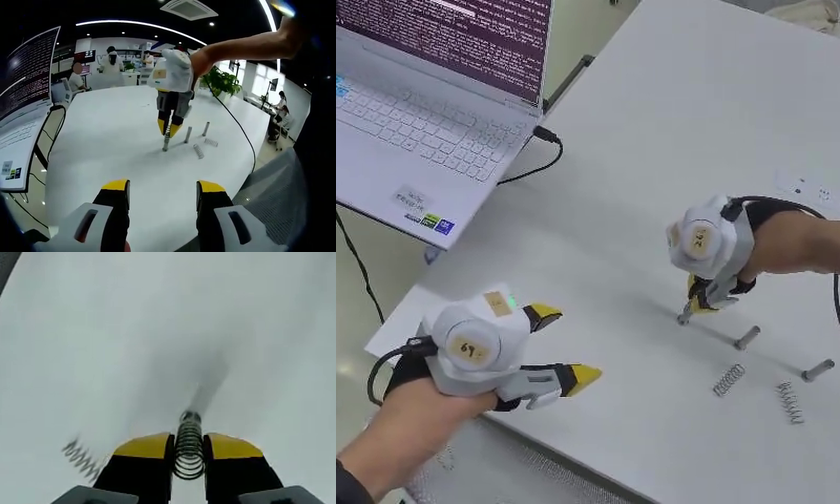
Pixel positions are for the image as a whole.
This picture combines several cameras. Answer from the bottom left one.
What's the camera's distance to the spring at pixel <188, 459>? About 11.3 cm.
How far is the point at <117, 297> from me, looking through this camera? About 17.9 cm from the camera.
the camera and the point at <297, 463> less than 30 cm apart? yes
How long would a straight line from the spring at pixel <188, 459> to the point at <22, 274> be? About 22.7 cm, straight-line.
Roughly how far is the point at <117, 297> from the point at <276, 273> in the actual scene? 13.5 cm or so.
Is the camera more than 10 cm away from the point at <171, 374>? yes
